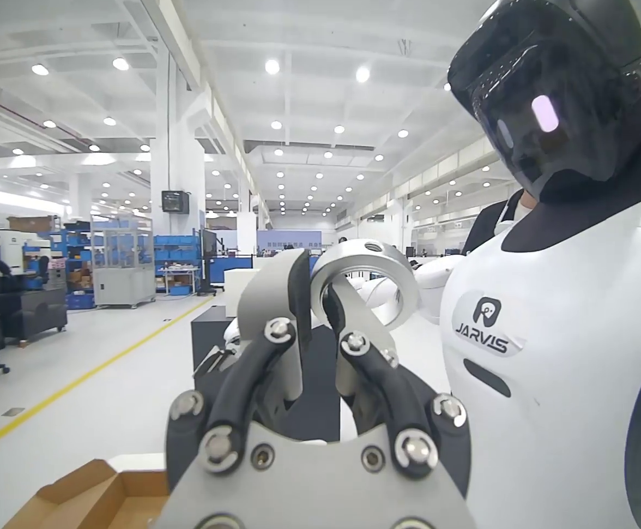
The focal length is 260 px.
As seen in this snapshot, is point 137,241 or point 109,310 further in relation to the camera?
point 137,241

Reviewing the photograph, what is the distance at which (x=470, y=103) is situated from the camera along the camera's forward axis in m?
0.322

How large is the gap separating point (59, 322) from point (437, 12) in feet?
25.404

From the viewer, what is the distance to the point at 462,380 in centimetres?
32.5

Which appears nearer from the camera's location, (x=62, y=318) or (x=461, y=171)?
(x=62, y=318)

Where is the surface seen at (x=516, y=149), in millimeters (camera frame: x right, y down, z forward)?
(229, -135, 299)

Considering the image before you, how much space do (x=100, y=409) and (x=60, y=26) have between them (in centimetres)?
594.2

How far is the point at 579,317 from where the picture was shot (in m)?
0.201

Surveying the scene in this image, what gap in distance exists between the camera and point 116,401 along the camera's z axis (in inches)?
80.19

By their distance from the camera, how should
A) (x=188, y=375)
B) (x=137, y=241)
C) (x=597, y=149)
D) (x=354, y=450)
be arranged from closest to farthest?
(x=354, y=450) → (x=597, y=149) → (x=188, y=375) → (x=137, y=241)

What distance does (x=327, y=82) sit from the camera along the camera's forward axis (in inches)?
217.31

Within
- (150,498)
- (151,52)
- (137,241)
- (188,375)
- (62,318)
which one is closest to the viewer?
(150,498)

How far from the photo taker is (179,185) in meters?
5.840

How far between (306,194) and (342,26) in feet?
15.163

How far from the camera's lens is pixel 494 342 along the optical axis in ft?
0.840

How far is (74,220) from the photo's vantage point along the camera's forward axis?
6.054 m

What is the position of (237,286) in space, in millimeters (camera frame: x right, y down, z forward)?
(-420, 109, 1319)

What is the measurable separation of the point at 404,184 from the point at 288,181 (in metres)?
3.809

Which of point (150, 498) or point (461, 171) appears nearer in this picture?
point (150, 498)

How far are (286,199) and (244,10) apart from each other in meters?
4.884

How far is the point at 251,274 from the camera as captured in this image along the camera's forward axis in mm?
1310

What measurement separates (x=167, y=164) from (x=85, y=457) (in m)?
5.652

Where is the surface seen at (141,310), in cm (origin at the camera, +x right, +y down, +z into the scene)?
(-379.7, 95.9, 533.7)
